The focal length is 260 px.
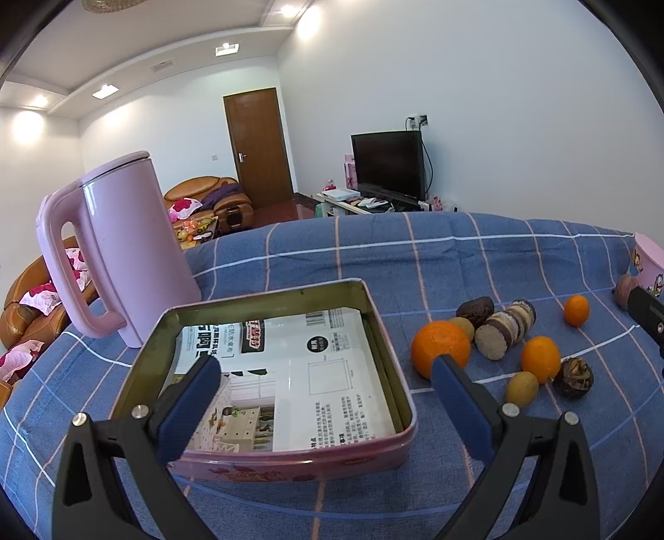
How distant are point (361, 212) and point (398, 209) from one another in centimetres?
26.1

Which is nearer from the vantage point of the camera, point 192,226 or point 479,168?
point 479,168

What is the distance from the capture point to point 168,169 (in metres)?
3.10

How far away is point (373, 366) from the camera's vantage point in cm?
19.4

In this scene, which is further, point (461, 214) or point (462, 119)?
point (462, 119)

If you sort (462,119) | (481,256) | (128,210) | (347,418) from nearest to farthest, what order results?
1. (347,418)
2. (128,210)
3. (481,256)
4. (462,119)

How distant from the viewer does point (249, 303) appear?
0.23 meters

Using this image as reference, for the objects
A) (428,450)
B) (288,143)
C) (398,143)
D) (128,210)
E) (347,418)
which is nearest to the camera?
(428,450)

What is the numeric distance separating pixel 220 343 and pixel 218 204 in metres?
3.07

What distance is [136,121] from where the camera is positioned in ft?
8.25

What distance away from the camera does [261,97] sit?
10.585 ft

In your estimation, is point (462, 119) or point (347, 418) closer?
point (347, 418)

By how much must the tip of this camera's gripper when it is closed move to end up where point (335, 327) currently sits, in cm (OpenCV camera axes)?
(1.0, 0.6, 10.6)

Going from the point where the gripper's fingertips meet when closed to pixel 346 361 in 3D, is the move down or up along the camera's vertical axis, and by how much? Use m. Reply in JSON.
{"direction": "down", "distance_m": 0.029}

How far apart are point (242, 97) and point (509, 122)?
3.89 metres

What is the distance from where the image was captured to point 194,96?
2768mm

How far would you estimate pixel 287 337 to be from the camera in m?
0.23

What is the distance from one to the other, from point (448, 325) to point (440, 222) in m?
0.16

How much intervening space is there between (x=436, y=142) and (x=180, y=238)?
188.3cm

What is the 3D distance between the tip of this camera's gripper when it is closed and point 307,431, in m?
0.07

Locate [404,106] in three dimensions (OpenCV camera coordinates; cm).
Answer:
(54.5, -121.1, 136.4)

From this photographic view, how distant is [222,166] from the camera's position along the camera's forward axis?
347.7 cm

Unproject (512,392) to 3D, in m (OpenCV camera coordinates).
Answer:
(0.131, 0.075, 0.130)

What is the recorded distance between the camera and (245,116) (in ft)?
10.73

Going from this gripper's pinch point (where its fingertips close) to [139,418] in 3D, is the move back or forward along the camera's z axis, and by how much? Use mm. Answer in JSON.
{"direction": "back", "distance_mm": 76}

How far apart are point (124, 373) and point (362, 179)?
2025 millimetres

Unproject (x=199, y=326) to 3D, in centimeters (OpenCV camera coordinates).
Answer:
(-13.1, 4.4, 24.0)
